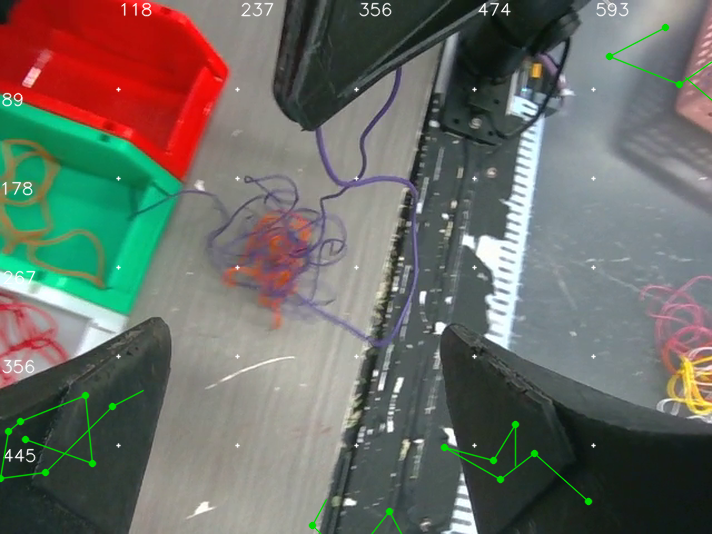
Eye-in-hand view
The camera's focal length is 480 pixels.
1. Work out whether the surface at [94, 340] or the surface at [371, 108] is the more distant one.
the surface at [371, 108]
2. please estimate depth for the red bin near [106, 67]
43.1 centimeters
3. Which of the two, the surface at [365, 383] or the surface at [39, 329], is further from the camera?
the surface at [365, 383]
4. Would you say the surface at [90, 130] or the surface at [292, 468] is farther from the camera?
the surface at [292, 468]
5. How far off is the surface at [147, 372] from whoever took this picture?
12.2 centimeters
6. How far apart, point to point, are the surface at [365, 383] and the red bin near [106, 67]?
38.2 centimeters
